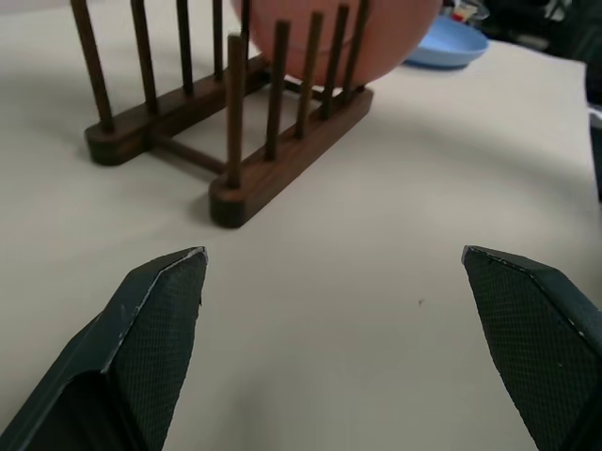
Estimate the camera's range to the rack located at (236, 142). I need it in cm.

18.6

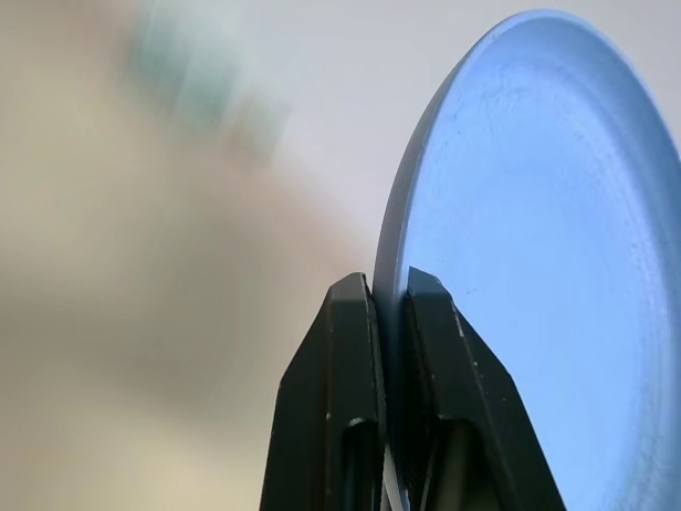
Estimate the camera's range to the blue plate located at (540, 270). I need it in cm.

15.3

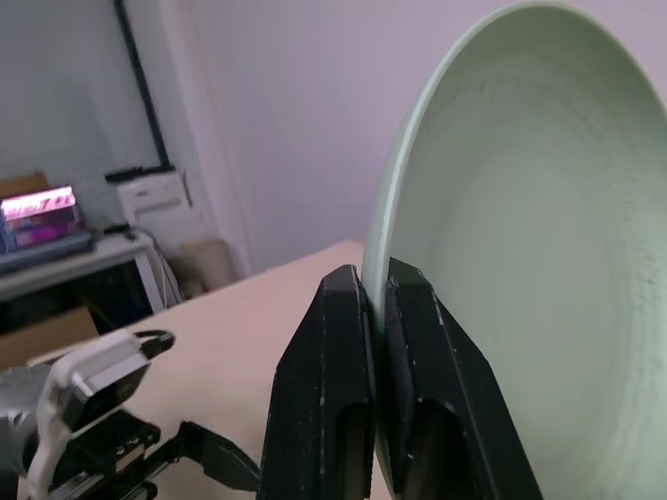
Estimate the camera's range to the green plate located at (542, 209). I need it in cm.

15.6

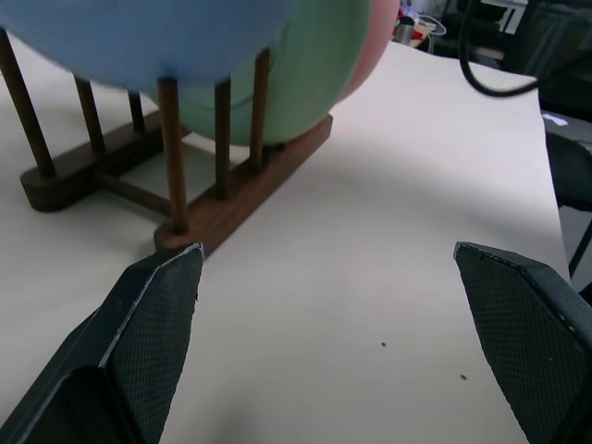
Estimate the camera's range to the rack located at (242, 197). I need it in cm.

22.6

